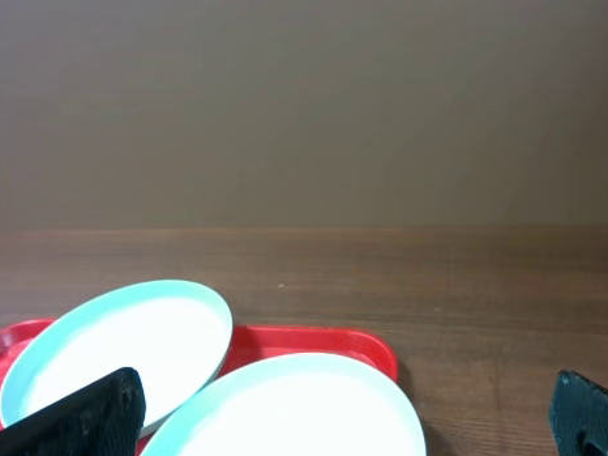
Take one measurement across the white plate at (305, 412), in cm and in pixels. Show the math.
Physical span: about 16.7 cm
Edges: (178, 411), (414, 411)
Span in the image = 414 - 178 = 236 px
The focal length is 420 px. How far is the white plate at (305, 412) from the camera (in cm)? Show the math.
Depth = focal length * physical span / span in the image = 420 * 16.7 / 236 = 29.7 cm
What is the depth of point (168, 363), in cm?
36.9
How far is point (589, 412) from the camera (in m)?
0.080
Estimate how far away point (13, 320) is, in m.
0.466
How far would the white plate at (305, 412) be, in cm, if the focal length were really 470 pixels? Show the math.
Depth = focal length * physical span / span in the image = 470 * 16.7 / 236 = 33.3 cm
